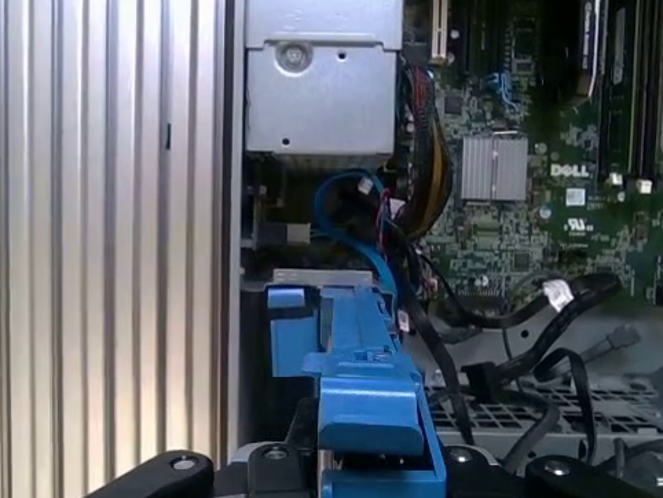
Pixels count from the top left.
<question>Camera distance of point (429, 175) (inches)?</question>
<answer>11.7</answer>
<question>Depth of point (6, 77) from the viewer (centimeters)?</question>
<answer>38.8</answer>
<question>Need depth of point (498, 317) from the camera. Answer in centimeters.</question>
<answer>37.7</answer>
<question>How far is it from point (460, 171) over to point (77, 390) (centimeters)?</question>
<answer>32.0</answer>
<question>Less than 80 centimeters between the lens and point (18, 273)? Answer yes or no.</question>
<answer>yes</answer>
